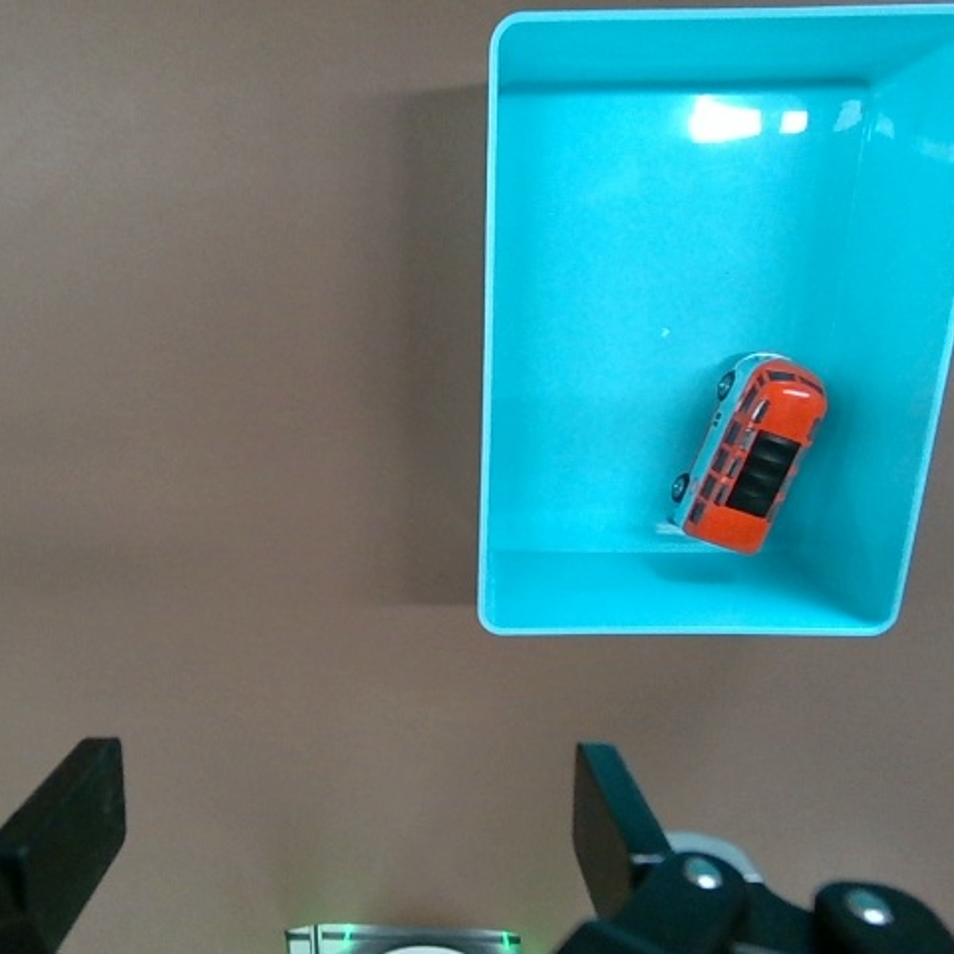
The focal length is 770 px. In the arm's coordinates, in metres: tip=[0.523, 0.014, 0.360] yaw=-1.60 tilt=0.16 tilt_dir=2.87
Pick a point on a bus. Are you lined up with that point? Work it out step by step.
Bus: at (752, 456)
Where the gripper would land: (405, 423)
Error right in the image ≈ 0.210 m
Error up in the image ≈ -0.011 m
Image right, in the arm's axes = (cos(yaw), sin(yaw)) = (cos(-1.60), sin(-1.60)) = (-0.029, -1.000)
Image up, in the arm's axes = (-sin(yaw), cos(yaw)) = (1.000, -0.029)
Move = error right × image right + error up × image up = 0.210 × (-0.029, -1.000) + (-0.011) × (1.000, -0.029) = (-0.017, -0.210) m
Goal = tip + move = (0.523, 0.014) + (-0.017, -0.210) = (0.506, -0.196) m
Length of the move = √((-0.017)² + (-0.210)²) = 0.211 m
Lined up (within 0.02 m)? 0.211 ≥ 0.02, so no
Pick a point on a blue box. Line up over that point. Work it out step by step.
Blue box: at (684, 617)
Where the gripper would land: (405, 423)
Error right in the image ≈ 0.166 m
Error up in the image ≈ -0.099 m
Image right, in the arm's axes = (cos(yaw), sin(yaw)) = (cos(-1.60), sin(-1.60)) = (-0.029, -1.000)
Image up, in the arm's axes = (-sin(yaw), cos(yaw)) = (1.000, -0.029)
Move = error right × image right + error up × image up = 0.166 × (-0.029, -1.000) + (-0.099) × (1.000, -0.029) = (-0.104, -0.163) m
Goal = tip + move = (0.523, 0.014) + (-0.104, -0.163) = (0.419, -0.149) m
Length of the move = √((-0.104)² + (-0.163)²) = 0.193 m
Already lined up (within 0.02 m)? 0.193 ≥ 0.02, so no
